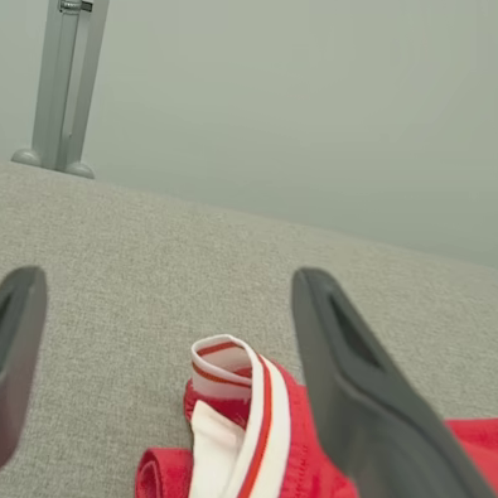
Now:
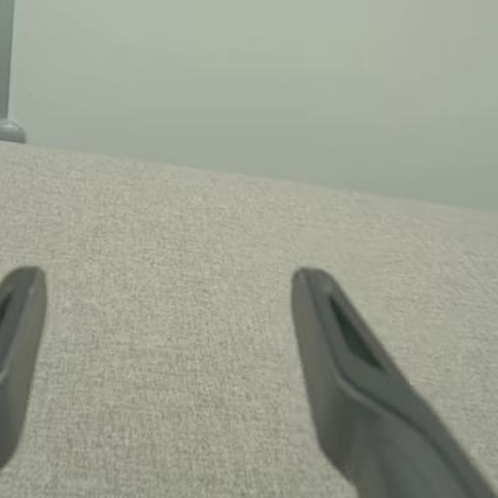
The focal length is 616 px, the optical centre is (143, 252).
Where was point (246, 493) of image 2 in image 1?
hidden
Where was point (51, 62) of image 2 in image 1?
[122, 117]
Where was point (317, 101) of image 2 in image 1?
[354, 166]
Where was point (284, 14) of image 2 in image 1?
[329, 90]
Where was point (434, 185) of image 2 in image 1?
[459, 250]
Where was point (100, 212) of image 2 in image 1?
[167, 236]
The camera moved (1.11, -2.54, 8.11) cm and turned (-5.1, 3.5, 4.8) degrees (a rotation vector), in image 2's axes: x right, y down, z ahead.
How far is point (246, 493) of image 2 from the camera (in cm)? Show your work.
Match in image 1: hidden, so can't triangulate
Depth: about 18.9 cm
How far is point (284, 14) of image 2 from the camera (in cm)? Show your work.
Match in image 1: (329, 90)
Lens distortion: small
Corrected for the turn = (329, 90) rotated by (5.1, -3.5, -4.8) degrees = (277, 19)
Shift in x = 277 - 284 = -7 px, too small to triangulate
Depth: about 61.0 cm
